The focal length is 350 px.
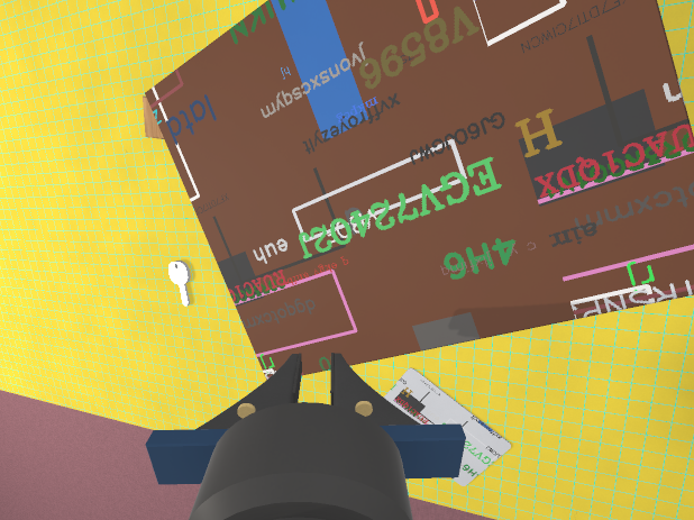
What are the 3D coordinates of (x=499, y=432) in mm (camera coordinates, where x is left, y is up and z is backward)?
(-105, -120, -241)

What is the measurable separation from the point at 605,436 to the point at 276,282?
0.225 meters

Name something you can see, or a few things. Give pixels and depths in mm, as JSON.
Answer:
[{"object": "card", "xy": [448, 411], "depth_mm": 250}, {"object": "key", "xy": [181, 277], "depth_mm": 303}, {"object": "box", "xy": [437, 167], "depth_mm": 148}]

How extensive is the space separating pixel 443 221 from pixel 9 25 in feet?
1.380

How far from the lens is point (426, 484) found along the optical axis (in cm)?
27.0

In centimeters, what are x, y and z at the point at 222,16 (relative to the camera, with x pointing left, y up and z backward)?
(8.6, 16.8, -24.2)

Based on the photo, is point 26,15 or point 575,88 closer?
point 575,88

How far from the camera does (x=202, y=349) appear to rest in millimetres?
318

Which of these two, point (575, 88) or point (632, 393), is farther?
point (632, 393)

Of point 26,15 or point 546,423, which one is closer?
point 546,423

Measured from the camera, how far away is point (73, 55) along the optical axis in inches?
11.53

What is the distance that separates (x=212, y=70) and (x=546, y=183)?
0.530 ft

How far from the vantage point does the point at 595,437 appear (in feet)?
0.725

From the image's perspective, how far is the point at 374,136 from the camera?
154mm

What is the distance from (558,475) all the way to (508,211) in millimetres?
203

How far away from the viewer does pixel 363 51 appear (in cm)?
14.8

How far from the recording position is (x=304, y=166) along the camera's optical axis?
0.168 meters

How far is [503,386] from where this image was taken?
0.766ft
